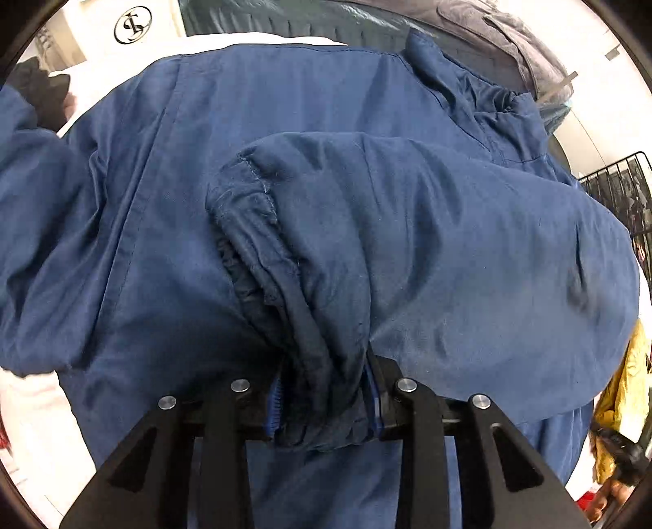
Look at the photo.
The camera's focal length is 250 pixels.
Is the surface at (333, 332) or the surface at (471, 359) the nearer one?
surface at (333, 332)
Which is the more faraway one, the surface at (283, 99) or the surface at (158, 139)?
surface at (283, 99)
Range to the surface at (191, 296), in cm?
9.4
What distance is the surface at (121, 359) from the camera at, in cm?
8.1
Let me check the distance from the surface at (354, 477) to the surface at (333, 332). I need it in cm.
8.0
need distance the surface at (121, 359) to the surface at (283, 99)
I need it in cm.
17.3
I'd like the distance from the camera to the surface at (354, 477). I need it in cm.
9.2
